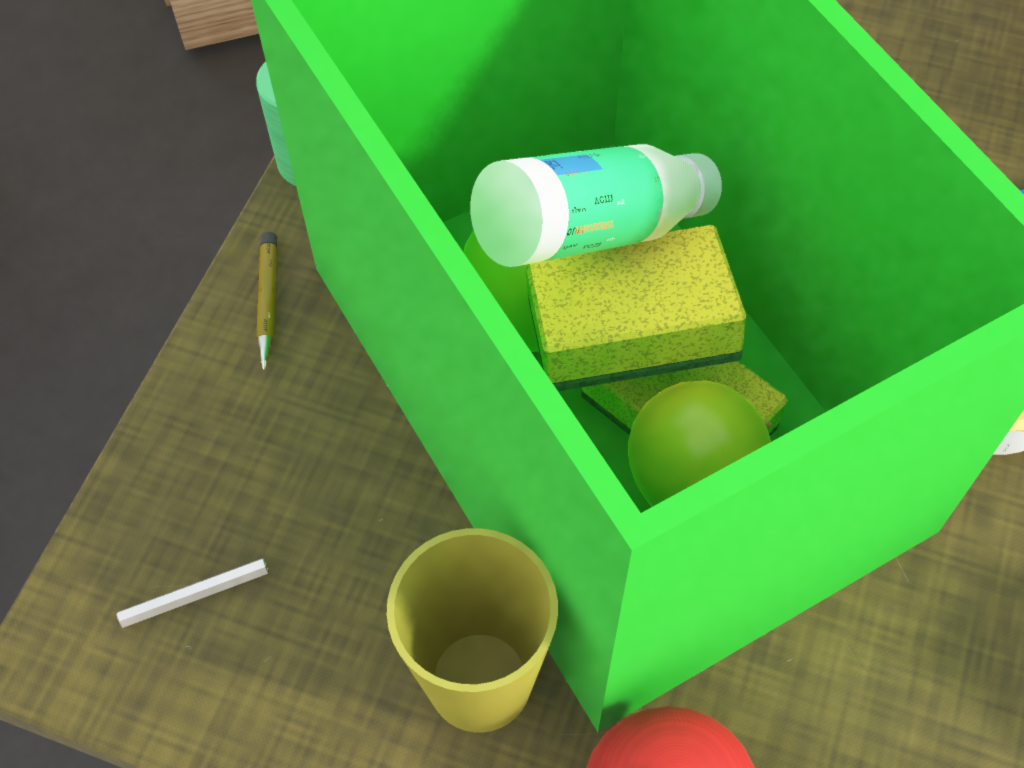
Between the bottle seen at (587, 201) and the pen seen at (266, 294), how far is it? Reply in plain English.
My estimate is 23.6 centimeters.
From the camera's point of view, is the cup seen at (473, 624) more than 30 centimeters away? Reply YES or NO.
YES
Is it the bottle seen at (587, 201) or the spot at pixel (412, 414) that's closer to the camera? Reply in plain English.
Pretty sure it's the bottle seen at (587, 201).
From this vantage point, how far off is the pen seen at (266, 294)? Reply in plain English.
Roughly 71.4 centimeters from the viewpoint.
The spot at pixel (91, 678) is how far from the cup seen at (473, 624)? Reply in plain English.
They're about 18.3 centimeters apart.
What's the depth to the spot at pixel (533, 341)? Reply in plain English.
The depth is 65.9 centimeters.
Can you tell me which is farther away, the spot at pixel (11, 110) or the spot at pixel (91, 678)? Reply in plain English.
the spot at pixel (11, 110)
